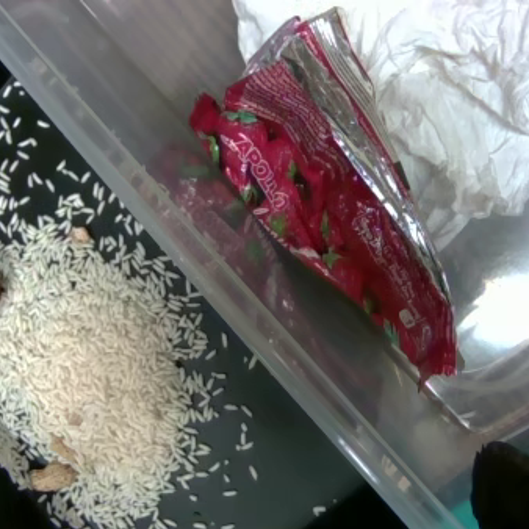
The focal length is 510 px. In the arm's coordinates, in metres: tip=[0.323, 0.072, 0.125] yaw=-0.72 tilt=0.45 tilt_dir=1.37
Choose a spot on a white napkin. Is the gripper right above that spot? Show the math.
White napkin: pixel (493, 80)
Going straight down, the gripper lands at: (299, 341)
Error right in the image ≈ 0.064 m
Error up in the image ≈ 0.095 m
Image right, in the arm's axes = (cos(yaw), sin(yaw)) = (cos(-0.72), sin(-0.72)) = (0.752, -0.659)
Image up, in the arm's axes = (-sin(yaw), cos(yaw)) = (0.659, 0.752)
Move = error right × image right + error up × image up = 0.064 × (0.752, -0.659) + 0.095 × (0.659, 0.752) = (0.111, 0.029) m
Target = tip + move = (0.323, 0.072) + (0.111, 0.029) = (0.434, 0.101) m
Length of the move = √(0.111² + 0.029²) = 0.115 m
Lined up (within 0.02 m)? 0.115 ≥ 0.02, so no
